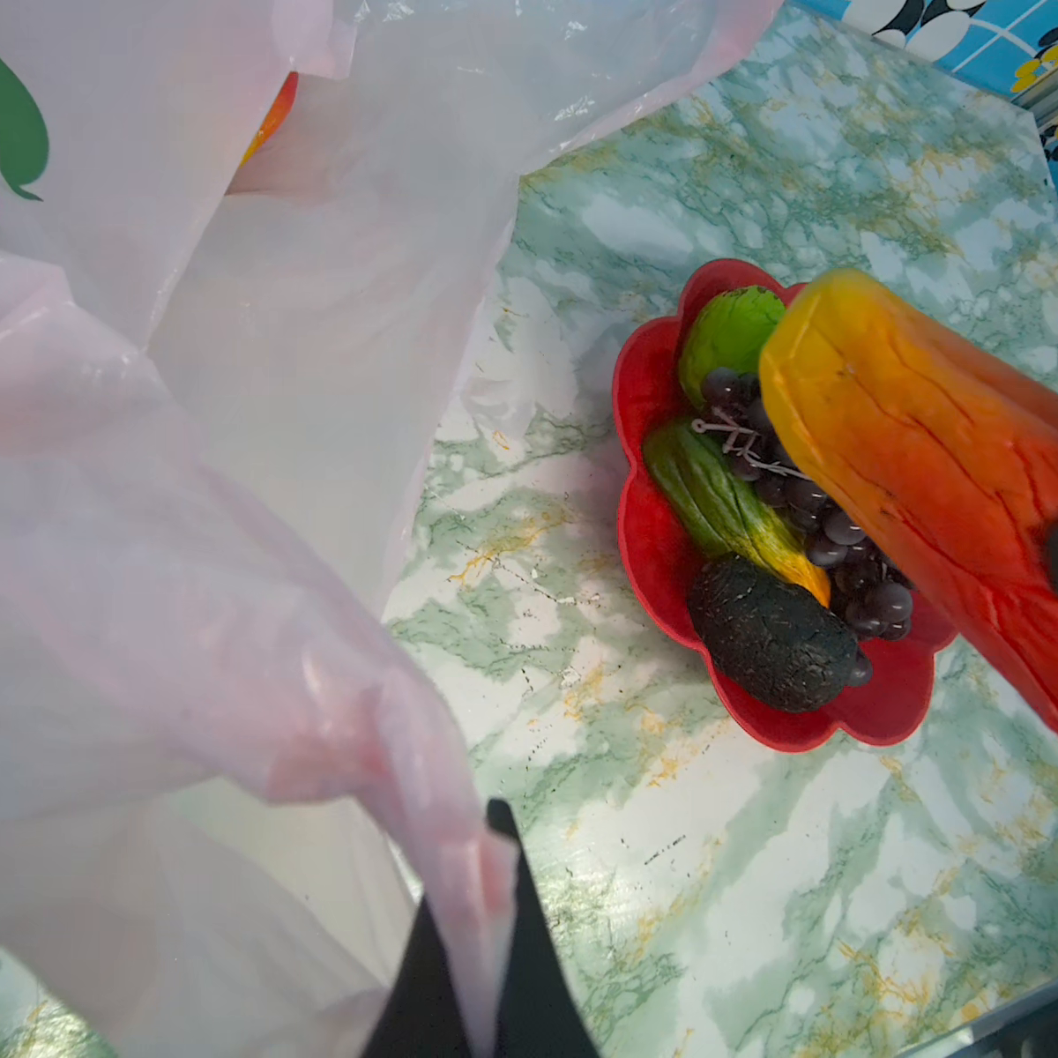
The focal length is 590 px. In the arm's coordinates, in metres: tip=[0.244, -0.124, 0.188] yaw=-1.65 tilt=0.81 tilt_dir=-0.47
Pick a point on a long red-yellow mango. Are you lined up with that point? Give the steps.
Long red-yellow mango: pixel (965, 495)
Spot straight below the gripper: (312, 731)
Error right in the picture ≈ 0.109 m
Error up in the picture ≈ 0.057 m
Picture right, in the arm's axes = (cos(yaw), sin(yaw)) = (cos(-1.65), sin(-1.65)) = (-0.079, -0.997)
Picture up, in the arm's axes = (-sin(yaw), cos(yaw)) = (0.997, -0.079)
Move = error right * picture right + error up * picture up = 0.109 * (-0.079, -0.997) + 0.057 * (0.997, -0.079) = (0.048, -0.113) m
Target = tip + move = (0.244, -0.124) + (0.048, -0.113) = (0.292, -0.237) m
Length of the move = sqrt(0.048^2 + (-0.113)^2) = 0.123 m
Lined up (within 0.02 m)? 0.123 >= 0.02, so no
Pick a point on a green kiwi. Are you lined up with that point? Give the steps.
Green kiwi: pixel (727, 329)
Spot straight below the gripper: (312, 731)
Error right in the picture ≈ 0.191 m
Error up in the picture ≈ 0.183 m
Picture right, in the arm's axes = (cos(yaw), sin(yaw)) = (cos(-1.65), sin(-1.65)) = (-0.079, -0.997)
Picture up, in the arm's axes = (-sin(yaw), cos(yaw)) = (0.997, -0.079)
Move = error right * picture right + error up * picture up = 0.191 * (-0.079, -0.997) + 0.183 * (0.997, -0.079) = (0.167, -0.205) m
Target = tip + move = (0.244, -0.124) + (0.167, -0.205) = (0.411, -0.329) m
Length of the move = sqrt(0.167^2 + (-0.205)^2) = 0.264 m
Lined up (within 0.02 m)? 0.264 >= 0.02, so no
